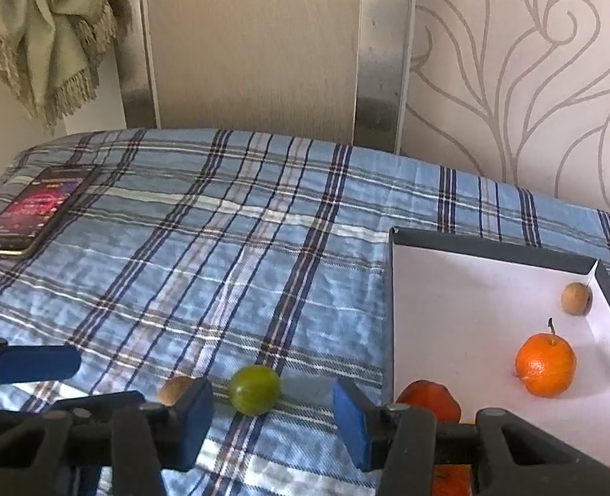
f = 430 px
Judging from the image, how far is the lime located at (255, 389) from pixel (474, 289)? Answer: 6.9 inches
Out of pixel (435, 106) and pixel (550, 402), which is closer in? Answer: pixel (550, 402)
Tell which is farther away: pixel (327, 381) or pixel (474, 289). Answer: pixel (474, 289)
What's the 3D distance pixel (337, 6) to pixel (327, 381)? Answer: 15.9 inches
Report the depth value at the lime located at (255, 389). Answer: 8.3 inches
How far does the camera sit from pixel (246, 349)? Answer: 10.1 inches
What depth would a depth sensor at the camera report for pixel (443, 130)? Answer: 21.3 inches
